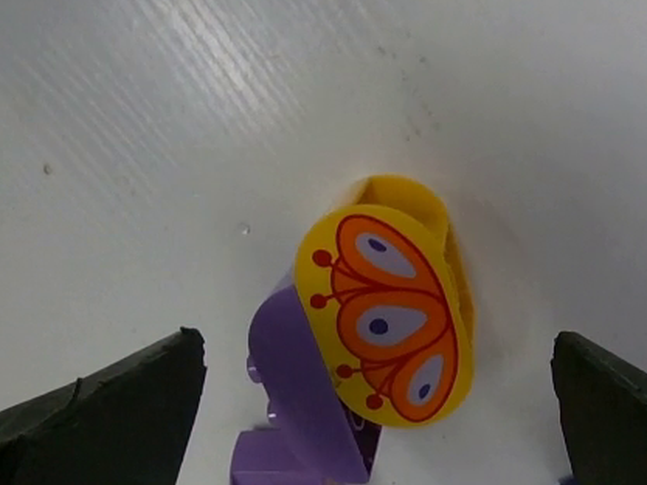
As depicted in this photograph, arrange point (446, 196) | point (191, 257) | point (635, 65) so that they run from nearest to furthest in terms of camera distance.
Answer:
1. point (635, 65)
2. point (446, 196)
3. point (191, 257)

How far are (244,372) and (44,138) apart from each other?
9.4 cm

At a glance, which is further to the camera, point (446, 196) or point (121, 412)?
point (446, 196)

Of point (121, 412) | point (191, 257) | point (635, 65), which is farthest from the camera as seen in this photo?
point (191, 257)

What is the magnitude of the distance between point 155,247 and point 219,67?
0.197ft

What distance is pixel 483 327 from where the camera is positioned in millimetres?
180

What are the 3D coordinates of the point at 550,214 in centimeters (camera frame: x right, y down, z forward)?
(6.3, -0.8, 16.4)

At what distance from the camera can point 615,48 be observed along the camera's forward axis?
14.6cm

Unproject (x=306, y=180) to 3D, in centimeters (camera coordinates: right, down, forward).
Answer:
(-0.5, -1.8, 17.8)

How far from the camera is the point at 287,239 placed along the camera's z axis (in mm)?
186

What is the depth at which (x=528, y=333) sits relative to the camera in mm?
177

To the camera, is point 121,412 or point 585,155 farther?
point 585,155

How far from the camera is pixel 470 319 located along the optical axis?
168 millimetres

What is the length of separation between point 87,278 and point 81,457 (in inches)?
4.65

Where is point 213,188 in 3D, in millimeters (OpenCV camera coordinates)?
(-32, -16, 186)

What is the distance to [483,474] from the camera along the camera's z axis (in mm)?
197

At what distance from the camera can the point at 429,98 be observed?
16.2 cm

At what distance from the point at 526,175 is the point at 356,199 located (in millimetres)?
47

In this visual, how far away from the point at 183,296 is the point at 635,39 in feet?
0.493

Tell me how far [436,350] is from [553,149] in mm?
62

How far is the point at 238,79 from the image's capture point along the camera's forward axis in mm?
173

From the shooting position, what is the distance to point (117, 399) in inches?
4.32
